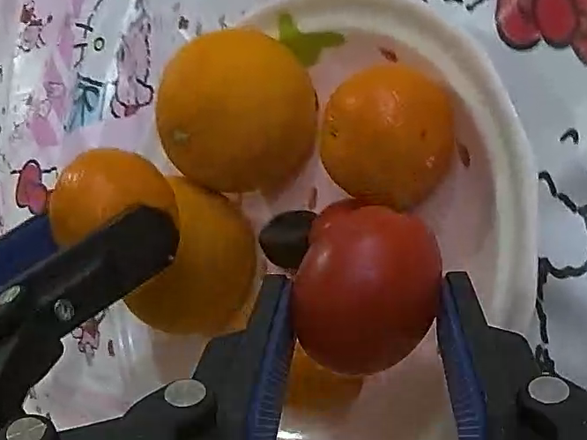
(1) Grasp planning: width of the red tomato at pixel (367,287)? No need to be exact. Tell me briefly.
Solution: Approximately 3cm.
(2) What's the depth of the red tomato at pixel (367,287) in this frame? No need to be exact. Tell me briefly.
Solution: It's 11cm away.
